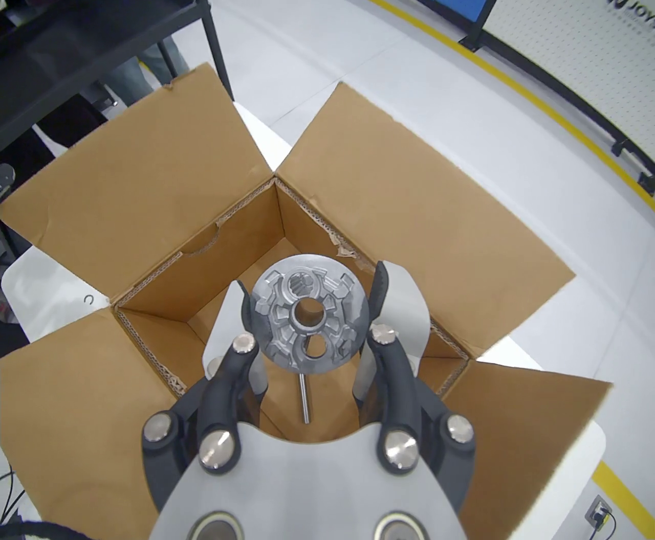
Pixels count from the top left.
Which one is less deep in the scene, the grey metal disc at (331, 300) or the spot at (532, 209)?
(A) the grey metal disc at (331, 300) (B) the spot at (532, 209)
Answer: A
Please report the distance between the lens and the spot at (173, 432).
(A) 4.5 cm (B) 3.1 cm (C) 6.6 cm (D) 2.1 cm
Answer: C
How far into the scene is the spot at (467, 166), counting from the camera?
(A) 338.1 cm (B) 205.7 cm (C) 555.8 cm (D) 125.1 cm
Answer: D
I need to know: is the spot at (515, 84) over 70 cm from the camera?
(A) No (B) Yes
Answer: B
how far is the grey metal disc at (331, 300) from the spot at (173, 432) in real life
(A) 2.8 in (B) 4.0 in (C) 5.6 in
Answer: A
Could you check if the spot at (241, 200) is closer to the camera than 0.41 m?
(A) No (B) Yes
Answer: B
